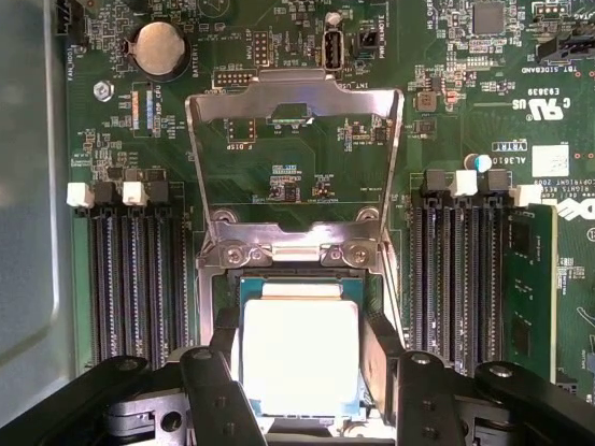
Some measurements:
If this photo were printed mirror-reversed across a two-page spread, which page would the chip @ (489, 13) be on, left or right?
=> left
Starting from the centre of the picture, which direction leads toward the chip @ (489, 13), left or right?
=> right
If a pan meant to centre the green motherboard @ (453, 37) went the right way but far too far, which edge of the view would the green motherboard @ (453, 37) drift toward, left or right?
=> left
